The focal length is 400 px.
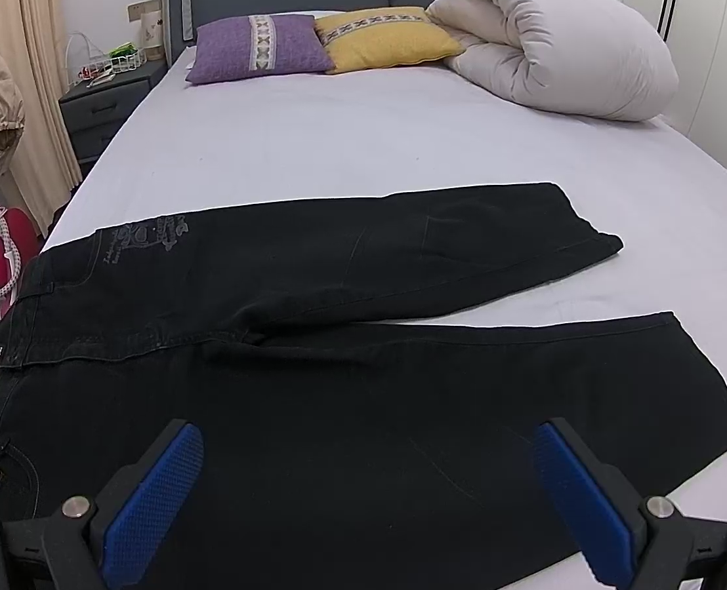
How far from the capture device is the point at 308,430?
265 mm

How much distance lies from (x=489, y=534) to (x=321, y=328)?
20.8 centimetres

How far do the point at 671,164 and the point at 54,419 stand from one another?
53.06 inches

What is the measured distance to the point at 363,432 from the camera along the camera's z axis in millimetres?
267

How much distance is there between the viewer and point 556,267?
430 mm

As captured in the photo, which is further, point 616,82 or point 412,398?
point 616,82

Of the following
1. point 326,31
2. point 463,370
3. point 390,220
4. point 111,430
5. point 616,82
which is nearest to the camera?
point 111,430

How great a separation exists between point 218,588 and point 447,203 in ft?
1.59

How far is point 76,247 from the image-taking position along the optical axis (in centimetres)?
39.2

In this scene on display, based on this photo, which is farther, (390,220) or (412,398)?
(390,220)

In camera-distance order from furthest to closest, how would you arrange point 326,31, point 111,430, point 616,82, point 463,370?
1. point 326,31
2. point 616,82
3. point 463,370
4. point 111,430

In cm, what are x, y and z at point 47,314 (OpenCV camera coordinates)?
(-32.0, 1.8, 31.6)

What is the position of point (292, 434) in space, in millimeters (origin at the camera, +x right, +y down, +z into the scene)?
(-48, 95, 261)

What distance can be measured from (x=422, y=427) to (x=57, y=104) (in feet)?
6.54

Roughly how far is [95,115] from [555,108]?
1.85 meters

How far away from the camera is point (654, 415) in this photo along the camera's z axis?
0.27m

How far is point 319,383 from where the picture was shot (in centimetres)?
29.3

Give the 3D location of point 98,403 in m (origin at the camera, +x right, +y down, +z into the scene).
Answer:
(-0.209, 0.084, 0.260)

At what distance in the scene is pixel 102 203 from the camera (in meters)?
0.52

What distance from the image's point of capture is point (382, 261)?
0.41m

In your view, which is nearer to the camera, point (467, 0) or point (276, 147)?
point (276, 147)

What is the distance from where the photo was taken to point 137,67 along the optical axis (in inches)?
58.73

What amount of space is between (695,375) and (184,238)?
568mm
